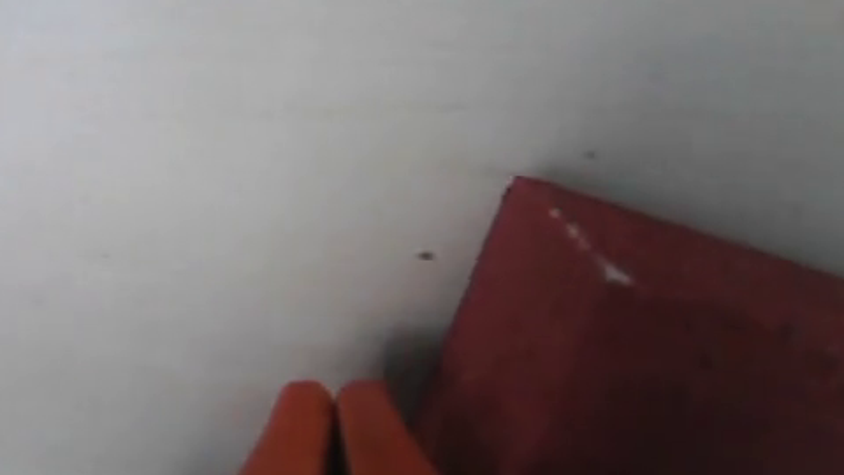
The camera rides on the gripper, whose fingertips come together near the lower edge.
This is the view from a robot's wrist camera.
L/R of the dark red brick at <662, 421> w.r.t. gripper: Right
